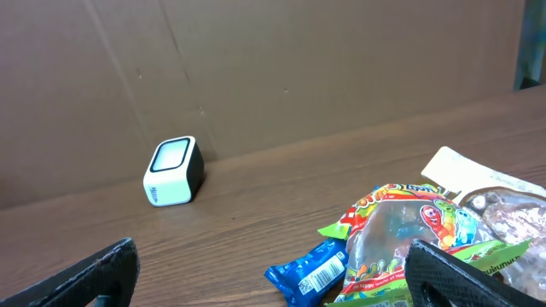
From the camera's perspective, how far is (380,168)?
1.476ft

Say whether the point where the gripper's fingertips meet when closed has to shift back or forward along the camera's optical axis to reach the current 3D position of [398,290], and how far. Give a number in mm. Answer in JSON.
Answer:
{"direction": "forward", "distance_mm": 109}

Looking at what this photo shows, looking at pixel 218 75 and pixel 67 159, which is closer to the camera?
pixel 218 75

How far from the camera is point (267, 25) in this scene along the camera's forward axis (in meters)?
0.541

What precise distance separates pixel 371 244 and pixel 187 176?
1.156 feet

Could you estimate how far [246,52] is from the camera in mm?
562

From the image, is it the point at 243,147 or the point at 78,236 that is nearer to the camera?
the point at 78,236

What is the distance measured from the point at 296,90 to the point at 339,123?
12.4 cm

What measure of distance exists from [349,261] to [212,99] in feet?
1.514

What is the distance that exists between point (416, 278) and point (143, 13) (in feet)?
2.030

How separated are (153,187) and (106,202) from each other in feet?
0.598

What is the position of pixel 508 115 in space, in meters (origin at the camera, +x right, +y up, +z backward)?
(0.429, 0.066, -0.495)

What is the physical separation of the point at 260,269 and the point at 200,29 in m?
0.458

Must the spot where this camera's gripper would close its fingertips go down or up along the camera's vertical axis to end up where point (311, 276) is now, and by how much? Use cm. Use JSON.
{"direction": "down", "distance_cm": 8.1}

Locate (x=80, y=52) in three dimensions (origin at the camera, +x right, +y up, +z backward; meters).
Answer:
(-0.392, 0.206, -0.566)

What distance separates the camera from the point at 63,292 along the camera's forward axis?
0.062 meters

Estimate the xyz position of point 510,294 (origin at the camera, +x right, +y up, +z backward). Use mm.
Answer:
(52, -31, -59)

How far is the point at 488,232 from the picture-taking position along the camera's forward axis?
0.226 m

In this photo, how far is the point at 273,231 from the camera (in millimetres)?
380

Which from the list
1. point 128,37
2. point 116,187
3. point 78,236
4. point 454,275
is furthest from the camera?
point 116,187

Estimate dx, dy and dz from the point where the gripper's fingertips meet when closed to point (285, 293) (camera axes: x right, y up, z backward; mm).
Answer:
(15, -102, -172)

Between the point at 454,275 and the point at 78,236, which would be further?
the point at 78,236

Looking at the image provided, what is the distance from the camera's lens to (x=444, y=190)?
0.320 m

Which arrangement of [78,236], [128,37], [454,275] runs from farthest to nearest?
[128,37] → [78,236] → [454,275]

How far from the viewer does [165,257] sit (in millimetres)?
389

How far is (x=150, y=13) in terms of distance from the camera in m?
0.534

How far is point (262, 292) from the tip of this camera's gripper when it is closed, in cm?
23.5
